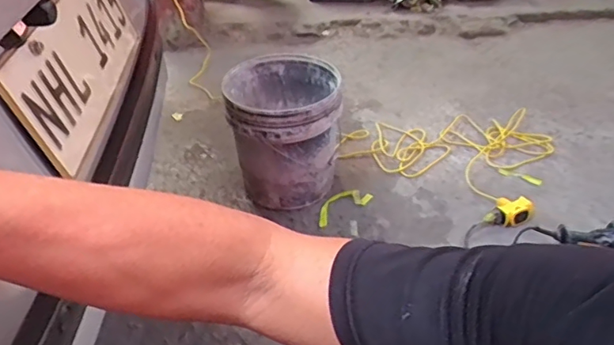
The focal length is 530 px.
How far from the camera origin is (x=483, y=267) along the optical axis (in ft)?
0.971

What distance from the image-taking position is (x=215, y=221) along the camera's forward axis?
339 millimetres

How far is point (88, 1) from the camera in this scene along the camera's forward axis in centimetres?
72.0

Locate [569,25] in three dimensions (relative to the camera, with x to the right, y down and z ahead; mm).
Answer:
(1005, -562, 2049)

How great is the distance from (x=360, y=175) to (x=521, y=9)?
3.847ft

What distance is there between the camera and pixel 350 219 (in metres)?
1.391

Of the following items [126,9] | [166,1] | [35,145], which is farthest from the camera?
[166,1]

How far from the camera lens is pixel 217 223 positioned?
339mm

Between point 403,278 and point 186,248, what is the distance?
5.13 inches

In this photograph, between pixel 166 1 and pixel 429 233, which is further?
pixel 166 1

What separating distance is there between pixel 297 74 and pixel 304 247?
3.743 ft

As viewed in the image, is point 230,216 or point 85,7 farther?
point 85,7

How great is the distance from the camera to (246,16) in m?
2.294

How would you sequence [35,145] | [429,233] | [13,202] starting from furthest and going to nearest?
[429,233]
[35,145]
[13,202]

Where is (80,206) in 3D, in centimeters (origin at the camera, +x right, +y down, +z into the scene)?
(-12.5, 1.9, 29.5)

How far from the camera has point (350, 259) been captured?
0.331 metres

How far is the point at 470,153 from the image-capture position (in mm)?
1546

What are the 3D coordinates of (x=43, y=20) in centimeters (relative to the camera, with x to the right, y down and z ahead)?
(-25.6, -14.8, 51.9)

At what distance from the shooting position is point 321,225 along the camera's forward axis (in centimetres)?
138.8

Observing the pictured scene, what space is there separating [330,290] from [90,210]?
145 mm

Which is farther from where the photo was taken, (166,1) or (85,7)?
(166,1)

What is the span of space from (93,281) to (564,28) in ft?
7.081

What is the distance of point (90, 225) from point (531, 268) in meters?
0.241
